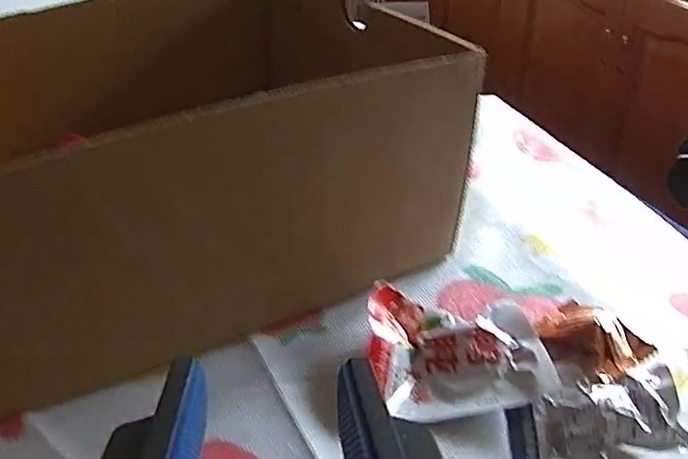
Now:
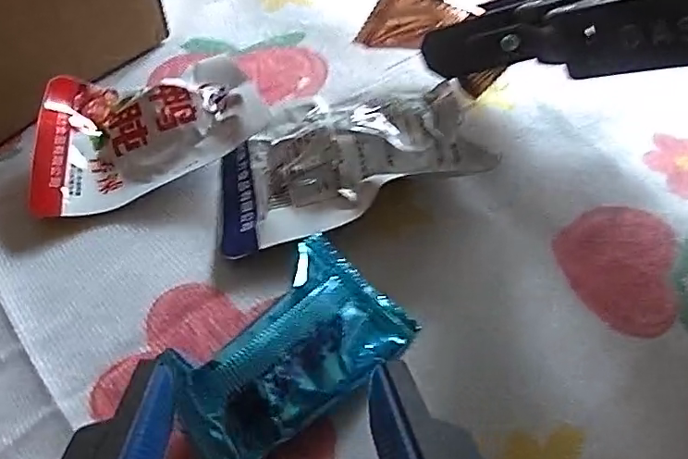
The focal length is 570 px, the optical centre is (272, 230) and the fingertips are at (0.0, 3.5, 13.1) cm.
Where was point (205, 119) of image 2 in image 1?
[504, 364]
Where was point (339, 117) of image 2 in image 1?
[606, 396]
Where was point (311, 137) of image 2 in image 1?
[587, 409]
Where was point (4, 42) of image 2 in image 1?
[345, 236]
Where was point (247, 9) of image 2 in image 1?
[514, 246]
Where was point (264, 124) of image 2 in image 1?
[555, 388]
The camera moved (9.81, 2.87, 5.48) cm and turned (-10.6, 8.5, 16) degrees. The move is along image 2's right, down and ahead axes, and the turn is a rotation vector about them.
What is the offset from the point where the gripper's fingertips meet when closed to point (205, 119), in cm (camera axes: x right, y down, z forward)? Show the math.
In image 1: (504, 364)
Lens distortion: too large to triangulate
Estimated depth ~ 19.9 cm
Right of the camera = (x - centre x) * depth / focal length = (205 - 272) * 19.9 / 570 = -2.3 cm
Down from the camera = (y - centre y) * depth / focal length = (119 - 230) * 19.9 / 570 = -3.9 cm
Offset = (right, down, depth) - fingertips = (-2.3, -3.9, 19.9) - (0.0, 3.5, 13.1) = (-2.3, -7.4, 6.8) cm
Between the fingers? no
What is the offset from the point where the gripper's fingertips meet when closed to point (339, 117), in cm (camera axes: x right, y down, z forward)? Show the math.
In image 1: (606, 396)
Lens distortion: too large to triangulate
Estimated depth ~ 17.8 cm
Right of the camera = (x - centre x) * depth / focal length = (339 - 272) * 17.8 / 570 = 2.1 cm
Down from the camera = (y - centre y) * depth / focal length = (117 - 230) * 17.8 / 570 = -3.5 cm
Offset = (right, down, depth) - fingertips = (2.1, -3.5, 17.8) - (0.0, 3.5, 13.1) = (2.1, -7.0, 4.7) cm
Between the fingers? no
